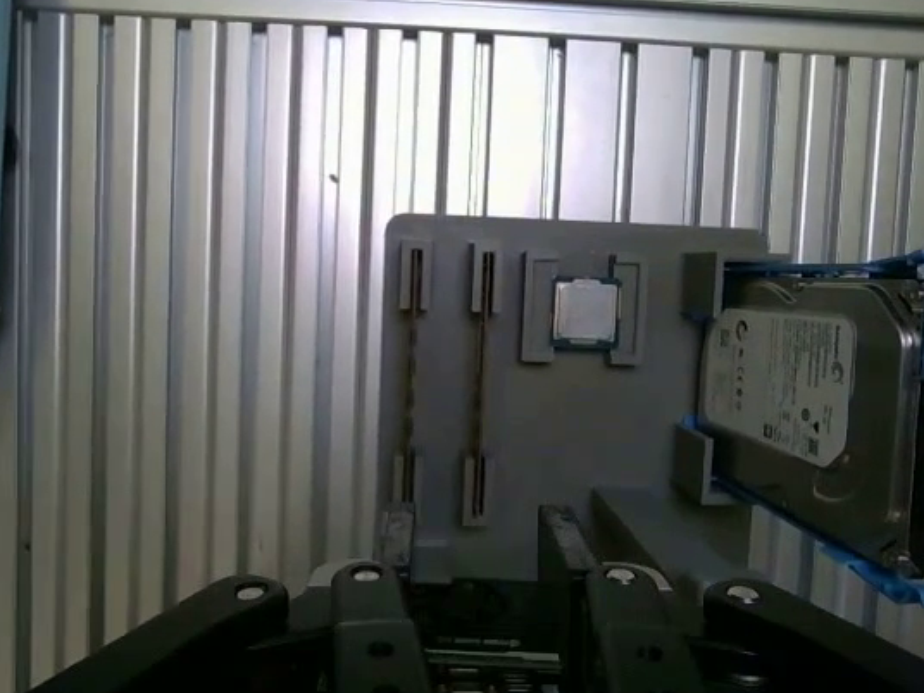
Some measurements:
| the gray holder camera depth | 367 mm |
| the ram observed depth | 363 mm |
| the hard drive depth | 266 mm |
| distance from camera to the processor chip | 352 mm |
